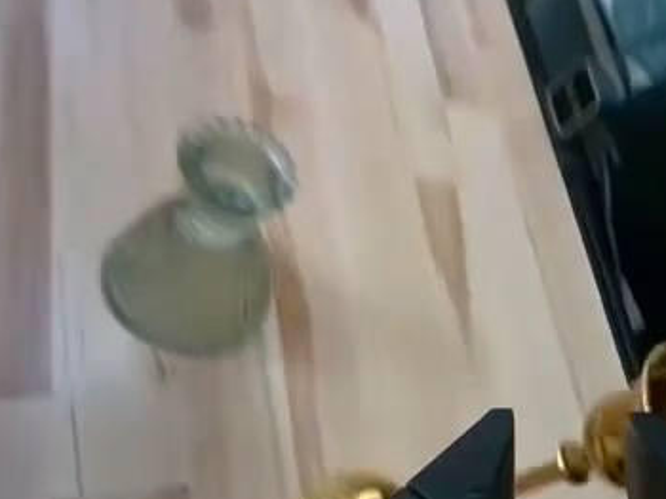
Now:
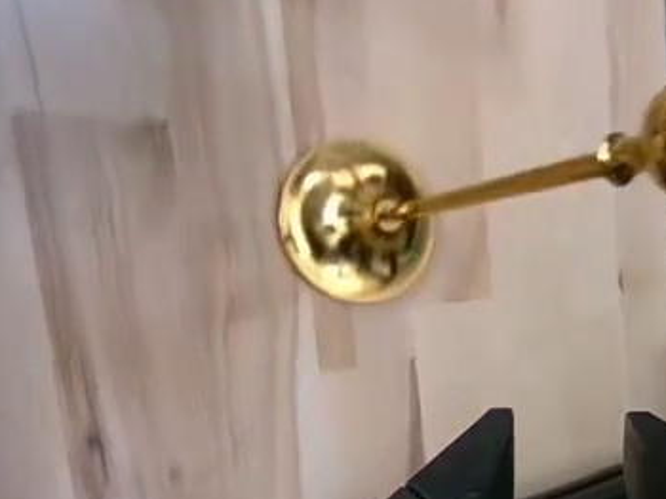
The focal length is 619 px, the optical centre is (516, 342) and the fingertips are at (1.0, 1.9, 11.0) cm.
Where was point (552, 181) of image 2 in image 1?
[523, 485]
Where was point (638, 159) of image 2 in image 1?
[586, 461]
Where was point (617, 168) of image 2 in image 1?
[571, 472]
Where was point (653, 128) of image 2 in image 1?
[591, 436]
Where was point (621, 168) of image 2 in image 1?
[574, 472]
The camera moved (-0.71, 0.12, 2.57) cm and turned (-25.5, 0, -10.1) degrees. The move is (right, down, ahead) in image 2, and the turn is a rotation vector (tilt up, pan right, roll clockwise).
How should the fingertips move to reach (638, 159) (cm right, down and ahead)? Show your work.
Same point in image 1: (586, 461)
Lens distortion: small
With the camera's turn undone = (586, 461) rotated by (25.5, 0, 10.1) degrees = (589, 193)
Disparity in x = 589 - 638 = -49 px
Pixels from centre = 589 - 516 = 73 px
Depth = (focal length * move right - pixels from centre * move ahead) / disparity = (619 * (-0.71) - 73 * 2.57) / (-49) = (-439.49 - 187.61) / (-49) = -627.1 / (-49) = 12.8 cm
Right of the camera = (x - centre x) * depth / focal length = (638 - 516) * 12.8 / 619 = 2.5 cm
Down from the camera = (y - centre y) * depth / focal length = (159 - 342) * 12.8 / 619 = -3.8 cm
From the fingertips = (right, down, depth) - fingertips = (2.5, -3.8, 12.8) - (1.0, 1.9, 11.0) = (1.5, -5.7, 1.8) cm
Between the fingers? no
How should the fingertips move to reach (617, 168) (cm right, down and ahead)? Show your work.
Same point in image 1: (571, 472)
Lens distortion: small
With the camera's turn undone = (571, 472) rotated by (25.5, 0, 10.1) degrees = (572, 201)
Disparity in x = 572 - 617 = -45 px
Pixels from centre = 572 - 516 = 56 px
Depth = (focal length * move right - pixels from centre * move ahead) / disparity = (619 * (-0.71) - 56 * 2.57) / (-45) = (-439.49 - 143.92) / (-45) = -583.41 / (-45) = 13.0 cm
Right of the camera = (x - centre x) * depth / focal length = (617 - 516) * 13.0 / 619 = 2.1 cm
Down from the camera = (y - centre y) * depth / focal length = (168 - 342) * 13.0 / 619 = -3.7 cm
From the fingertips = (right, down, depth) - fingertips = (2.1, -3.7, 13.0) - (1.0, 1.9, 11.0) = (1.1, -5.6, 2.0) cm
Between the fingers? no
